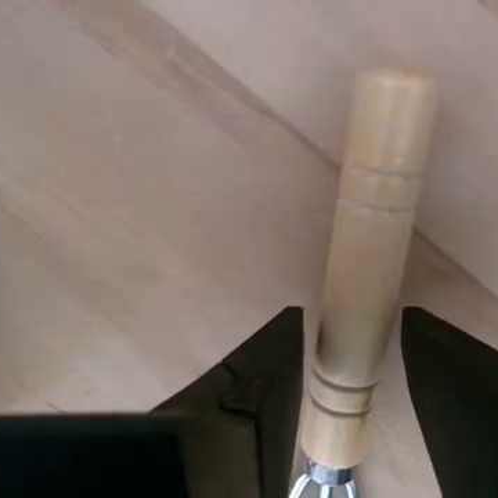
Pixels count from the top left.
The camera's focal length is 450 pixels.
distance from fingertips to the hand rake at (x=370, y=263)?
0.021 metres.
